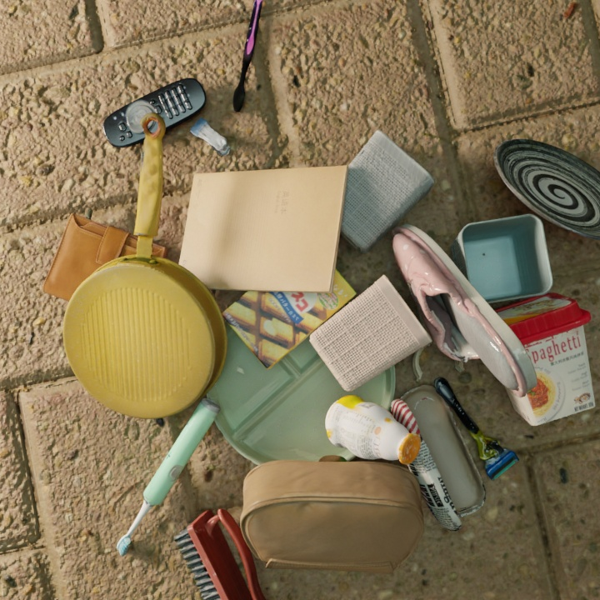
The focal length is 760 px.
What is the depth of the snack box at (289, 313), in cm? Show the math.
Edge pixels: (247, 347), (337, 270)
Physical span across the line of sight ≈ 14.1 cm
Span in the image = √((337 − 247)² + (347 − 270)²) = 118 px
Depth = focal length × physical span ÷ span in the image = 760 × 14.1 ÷ 118 = 90.8 cm
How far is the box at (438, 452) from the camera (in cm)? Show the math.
Edge pixels: (401, 396), (461, 525)
Physical span across the line of sight ≈ 16.4 cm
Span in the image = √((461 − 401)² + (525 − 396)²) = 142 px
Depth = focal length × physical span ÷ span in the image = 760 × 16.4 ÷ 142 = 87.8 cm
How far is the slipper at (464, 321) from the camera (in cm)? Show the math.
Edge pixels: (392, 240), (524, 396)
Physical span across the line of sight ≈ 22.1 cm
Span in the image = √((524 − 392)² + (396 − 240)²) = 204 px
Depth = focal length × physical span ÷ span in the image = 760 × 22.1 ÷ 204 = 82.3 cm
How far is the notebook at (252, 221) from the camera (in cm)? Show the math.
Edge pixels: (183, 232), (340, 232)
Physical span across the line of sight ≈ 18.5 cm
Span in the image = 340 − 183 = 157 px
Depth = focal length × physical span ÷ span in the image = 760 × 18.5 ÷ 157 = 89.6 cm
